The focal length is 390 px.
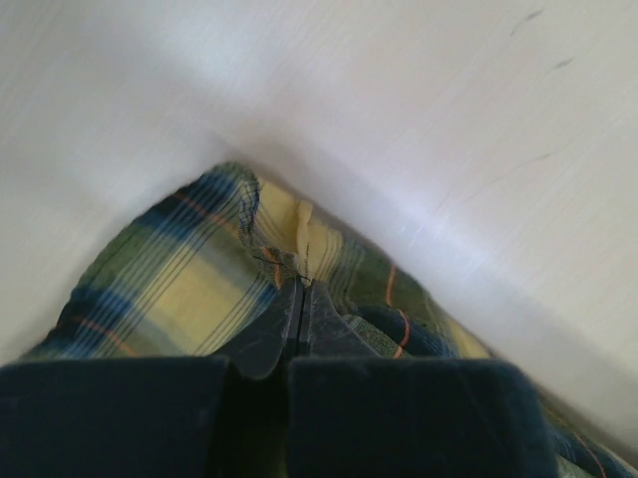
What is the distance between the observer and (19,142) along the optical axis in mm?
198

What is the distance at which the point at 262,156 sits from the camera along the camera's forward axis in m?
0.22

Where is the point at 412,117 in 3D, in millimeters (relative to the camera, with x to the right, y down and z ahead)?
(51, -71, 218)

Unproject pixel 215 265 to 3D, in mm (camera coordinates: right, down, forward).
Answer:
(-59, 12, 216)

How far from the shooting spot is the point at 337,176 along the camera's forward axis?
0.740ft

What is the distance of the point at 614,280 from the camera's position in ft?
0.89

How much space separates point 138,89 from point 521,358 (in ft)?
1.00

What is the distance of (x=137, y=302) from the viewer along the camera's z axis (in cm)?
21.4

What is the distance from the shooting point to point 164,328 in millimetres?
217

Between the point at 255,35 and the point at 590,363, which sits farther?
the point at 590,363

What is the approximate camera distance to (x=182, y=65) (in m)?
0.20

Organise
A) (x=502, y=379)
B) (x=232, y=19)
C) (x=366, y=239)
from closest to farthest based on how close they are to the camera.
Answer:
(x=502, y=379) → (x=232, y=19) → (x=366, y=239)

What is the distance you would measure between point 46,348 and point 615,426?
42.2 centimetres

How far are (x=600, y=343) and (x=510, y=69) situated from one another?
0.700 ft

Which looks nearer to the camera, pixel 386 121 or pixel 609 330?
pixel 386 121

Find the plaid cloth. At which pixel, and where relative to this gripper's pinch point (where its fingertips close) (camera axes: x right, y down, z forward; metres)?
(199, 278), offset (-0.062, 0.003, 0.067)

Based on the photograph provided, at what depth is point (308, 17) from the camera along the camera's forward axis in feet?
0.64

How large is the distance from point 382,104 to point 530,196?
0.369 ft
